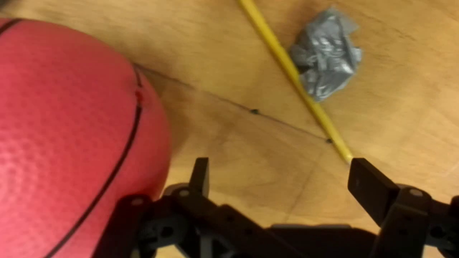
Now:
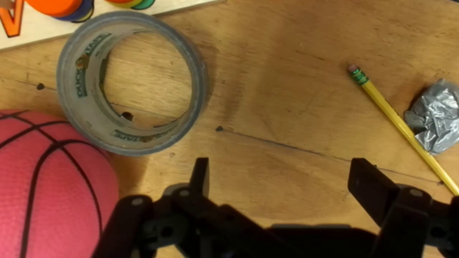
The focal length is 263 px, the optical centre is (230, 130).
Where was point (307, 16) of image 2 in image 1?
out of view
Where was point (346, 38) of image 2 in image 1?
out of view
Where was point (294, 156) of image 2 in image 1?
[156, 87]
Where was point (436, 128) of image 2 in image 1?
[320, 66]
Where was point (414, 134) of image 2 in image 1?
[299, 73]
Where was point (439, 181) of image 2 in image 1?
[328, 138]
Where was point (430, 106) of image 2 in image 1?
[315, 35]
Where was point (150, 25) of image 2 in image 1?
out of view
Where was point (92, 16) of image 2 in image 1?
out of view
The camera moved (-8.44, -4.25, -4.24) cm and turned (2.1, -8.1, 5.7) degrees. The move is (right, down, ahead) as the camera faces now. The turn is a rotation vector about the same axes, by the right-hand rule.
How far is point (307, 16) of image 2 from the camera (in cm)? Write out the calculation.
Same point in image 1: out of view, so can't triangulate
Estimated depth ≈ 20.0 cm
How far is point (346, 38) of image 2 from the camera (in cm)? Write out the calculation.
Same point in image 1: out of view, so can't triangulate
Estimated depth ≈ 20.5 cm
